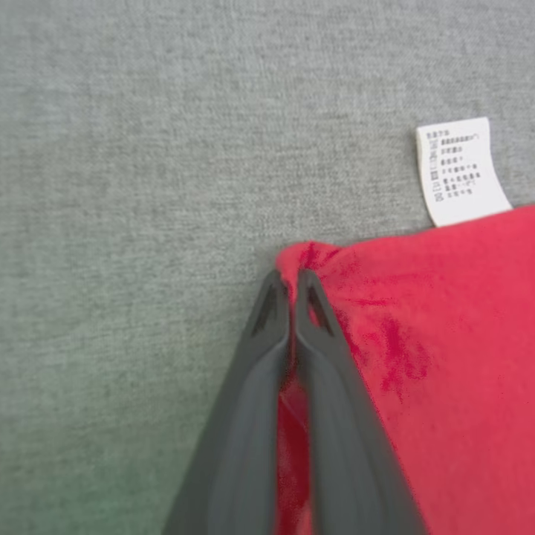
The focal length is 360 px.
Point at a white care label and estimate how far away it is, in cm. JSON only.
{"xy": [459, 172], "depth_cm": 10.9}
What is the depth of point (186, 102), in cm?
9.7
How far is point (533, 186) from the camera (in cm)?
11.4
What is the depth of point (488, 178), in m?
0.111
